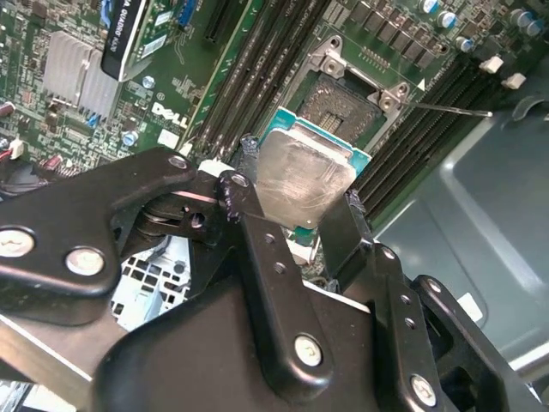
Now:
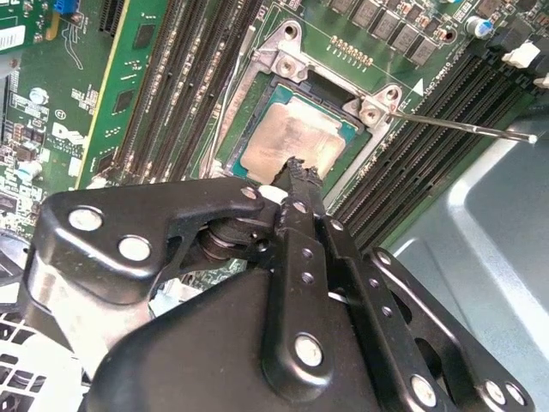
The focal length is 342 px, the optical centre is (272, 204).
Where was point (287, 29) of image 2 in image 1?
[332, 41]
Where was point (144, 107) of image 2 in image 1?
[224, 92]
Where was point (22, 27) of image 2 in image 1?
[165, 36]
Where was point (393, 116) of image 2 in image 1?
[403, 104]
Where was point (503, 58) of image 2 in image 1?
[480, 66]
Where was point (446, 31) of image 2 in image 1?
[442, 46]
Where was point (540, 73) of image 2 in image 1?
[503, 77]
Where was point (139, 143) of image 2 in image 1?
[216, 120]
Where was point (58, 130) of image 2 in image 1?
[157, 108]
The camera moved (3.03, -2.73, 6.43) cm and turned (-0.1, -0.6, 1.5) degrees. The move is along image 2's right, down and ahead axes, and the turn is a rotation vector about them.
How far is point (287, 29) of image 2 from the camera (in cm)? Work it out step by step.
Match in image 1: (332, 41)
Lens distortion: small
Without the rotation = (332, 41) rotated by (0.1, 0.6, -1.5) degrees = (331, 38)
Parallax in x = 331 - 287 = 44 px
Pixels from centre = 331 - 272 = 59 px
Depth = (focal length * move right - pixels from centre * move ahead) / parallax = (342 * 3.03 - 59 * 6.43) / 44 = (1036.26 - 379.37) / 44 = 656.89 / 44 = 14.9 cm
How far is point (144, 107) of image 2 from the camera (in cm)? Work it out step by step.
Match in image 1: (224, 92)
Lens distortion: small
Without the rotation = (224, 92) rotated by (0.1, 0.6, -1.5) degrees = (225, 93)
Parallax in x = 225 - 144 = 81 px
Pixels from centre = 225 - 272 = -47 px
Depth = (focal length * move right - pixels from centre * move ahead) / parallax = (342 * 3.03 - (-47) * 6.43) / 81 = (1036.26 - (-302.21)) / 81 = 1338.47 / 81 = 16.5 cm
